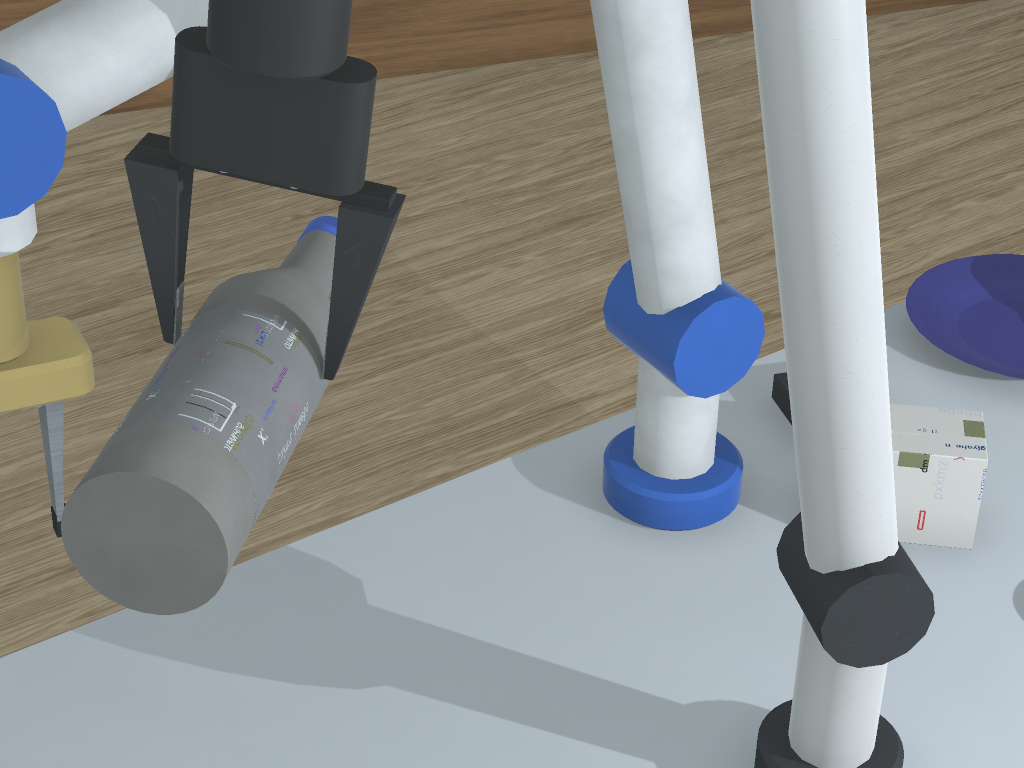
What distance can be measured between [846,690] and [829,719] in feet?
0.086

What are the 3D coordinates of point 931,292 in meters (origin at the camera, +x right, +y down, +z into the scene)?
(0.385, -0.084, 1.683)

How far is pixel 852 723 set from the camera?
1.120 metres

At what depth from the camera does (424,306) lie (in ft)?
9.982

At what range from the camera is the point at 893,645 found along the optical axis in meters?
1.075

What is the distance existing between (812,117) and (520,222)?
2418 millimetres

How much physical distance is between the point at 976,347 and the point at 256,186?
2.017 m

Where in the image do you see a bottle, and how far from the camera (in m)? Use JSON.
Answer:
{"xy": [207, 438], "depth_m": 0.809}

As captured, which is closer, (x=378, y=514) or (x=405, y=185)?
(x=378, y=514)

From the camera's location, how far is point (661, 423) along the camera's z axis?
1.376 metres

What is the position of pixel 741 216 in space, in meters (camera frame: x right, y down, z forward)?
(0.416, -0.304, 3.326)

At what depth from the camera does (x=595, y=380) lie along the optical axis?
2.856 m

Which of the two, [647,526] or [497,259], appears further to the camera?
[497,259]

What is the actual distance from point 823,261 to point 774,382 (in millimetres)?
620

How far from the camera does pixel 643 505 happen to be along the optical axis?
1392 mm

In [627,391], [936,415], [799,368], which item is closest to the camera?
[799,368]

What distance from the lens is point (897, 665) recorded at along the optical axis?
1.276 m

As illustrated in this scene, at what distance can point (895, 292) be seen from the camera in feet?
10.166
